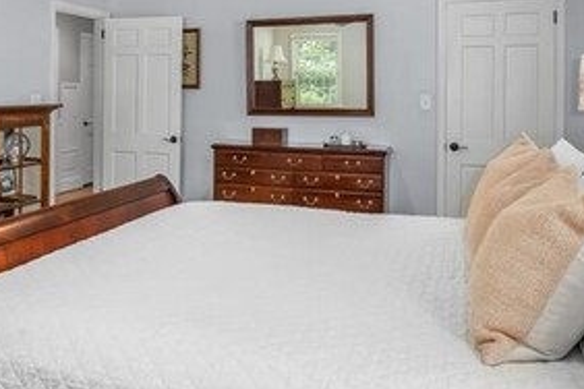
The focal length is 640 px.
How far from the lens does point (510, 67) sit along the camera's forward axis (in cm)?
507

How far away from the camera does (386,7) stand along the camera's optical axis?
5.18 m

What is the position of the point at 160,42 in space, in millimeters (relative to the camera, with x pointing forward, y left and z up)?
(5452, 1164, 1347)

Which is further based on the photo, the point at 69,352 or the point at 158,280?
the point at 158,280

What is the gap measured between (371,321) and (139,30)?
4499 millimetres

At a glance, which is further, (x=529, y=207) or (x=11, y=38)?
(x=11, y=38)

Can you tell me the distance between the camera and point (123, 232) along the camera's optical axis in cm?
234

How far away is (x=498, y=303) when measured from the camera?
1480mm

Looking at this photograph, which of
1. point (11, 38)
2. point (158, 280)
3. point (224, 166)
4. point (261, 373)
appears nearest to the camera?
point (261, 373)

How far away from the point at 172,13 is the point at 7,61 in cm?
169

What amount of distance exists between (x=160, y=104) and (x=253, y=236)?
11.1 feet

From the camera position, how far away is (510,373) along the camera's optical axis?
4.62ft

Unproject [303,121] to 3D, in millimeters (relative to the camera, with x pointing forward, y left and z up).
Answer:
(5476, -76, 632)

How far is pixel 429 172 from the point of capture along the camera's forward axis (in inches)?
209

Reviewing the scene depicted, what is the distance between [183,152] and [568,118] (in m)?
3.01

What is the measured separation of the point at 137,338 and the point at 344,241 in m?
1.17

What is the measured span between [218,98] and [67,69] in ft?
8.96

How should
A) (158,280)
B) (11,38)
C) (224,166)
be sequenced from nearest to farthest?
(158,280) < (11,38) < (224,166)

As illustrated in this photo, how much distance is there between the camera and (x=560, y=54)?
4970 mm

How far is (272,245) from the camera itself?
237cm

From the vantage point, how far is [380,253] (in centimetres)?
232

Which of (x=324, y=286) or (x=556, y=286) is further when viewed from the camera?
(x=324, y=286)

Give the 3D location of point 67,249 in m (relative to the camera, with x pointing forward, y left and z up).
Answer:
(2.10, 0.76, -0.19)
